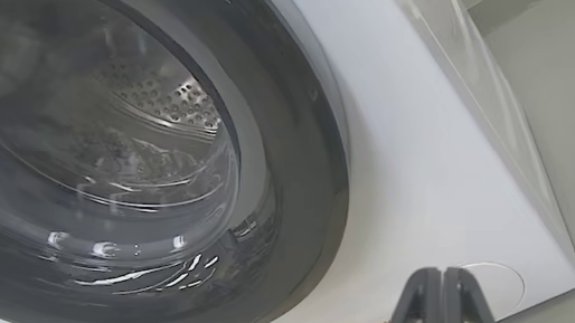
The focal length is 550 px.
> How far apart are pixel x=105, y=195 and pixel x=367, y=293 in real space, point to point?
26.9 centimeters
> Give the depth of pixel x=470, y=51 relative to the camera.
56.6 centimeters
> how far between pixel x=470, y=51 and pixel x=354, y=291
28.0 centimeters
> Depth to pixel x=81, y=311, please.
59.8 centimeters
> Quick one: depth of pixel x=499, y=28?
103.7 centimeters
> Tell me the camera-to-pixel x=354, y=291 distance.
56.6 centimeters
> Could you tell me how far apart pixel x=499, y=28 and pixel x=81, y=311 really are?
85.4 centimeters
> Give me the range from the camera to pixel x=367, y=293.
56.6 centimeters
